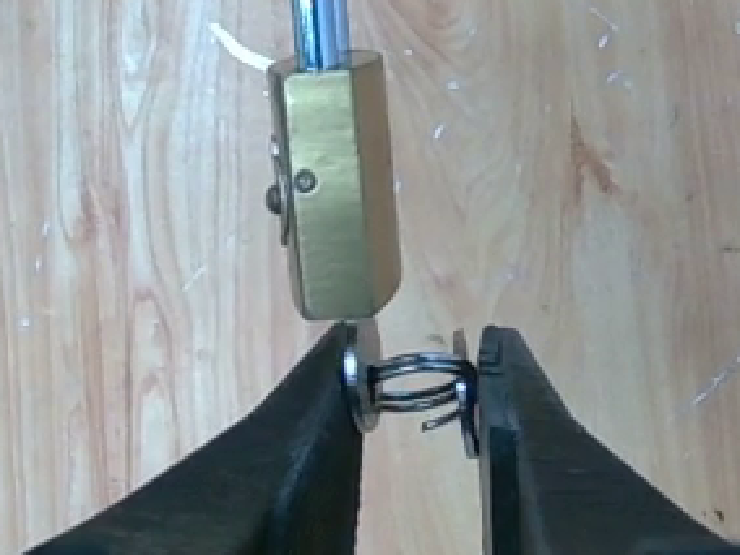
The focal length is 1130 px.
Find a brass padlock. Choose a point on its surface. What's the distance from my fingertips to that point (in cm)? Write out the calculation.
Where the fingertips would meet: pixel (427, 357), depth ≈ 14.9 cm
Brass padlock: pixel (332, 196), depth ≈ 11.4 cm
Forward = object depth - fingertip depth = 11.4 - 14.9 = -3.5 cm
Right of the fingertips ≈ -0.8 cm
Down from the fingertips ≈ -2.1 cm
Straight-line distance = √(forward² + right² + down²) = √((-3.5)² + (-0.8)² + (-2.1)²) = 4.2 cm
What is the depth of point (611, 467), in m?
0.097
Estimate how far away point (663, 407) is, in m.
0.315
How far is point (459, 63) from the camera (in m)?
0.326
